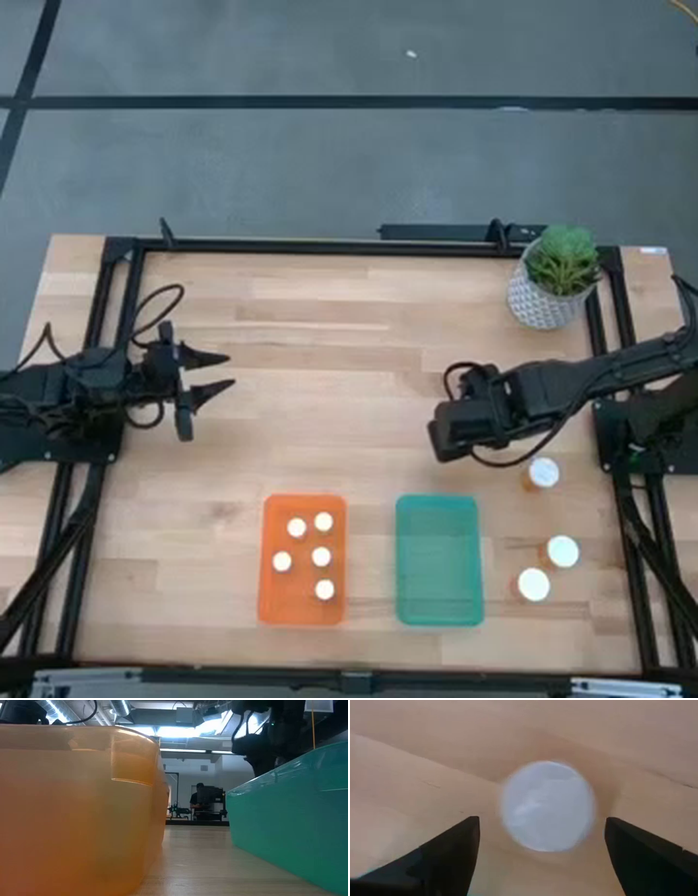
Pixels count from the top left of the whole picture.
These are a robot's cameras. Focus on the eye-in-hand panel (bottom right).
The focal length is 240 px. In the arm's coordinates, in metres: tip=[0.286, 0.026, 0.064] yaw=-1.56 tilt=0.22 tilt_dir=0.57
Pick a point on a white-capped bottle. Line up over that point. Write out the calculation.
White-capped bottle: pixel (547, 805)
Where the gripper would land: (547, 816)
Error right in the picture: about 0.000 m
Error up in the picture: about 0.005 m
Picture right, in the arm's axes = (cos(yaw), sin(yaw)) = (cos(-1.56), sin(-1.56)) = (0.011, -1.000)
Picture up, in the arm's axes = (-sin(yaw), cos(yaw)) = (1.000, 0.011)
Move = error right * picture right + error up * picture up = 0.000 * (0.011, -1.000) + 0.005 * (1.000, 0.011) = (0.005, 0.000) m
Target = tip + move = (0.286, 0.026) + (0.005, 0.000) = (0.291, 0.026) m
Distance to move = sqrt(0.005^2 + 0.000^2) = 0.005 m
Already lined up (within 0.02 m)? 0.005 < 0.02, so yes
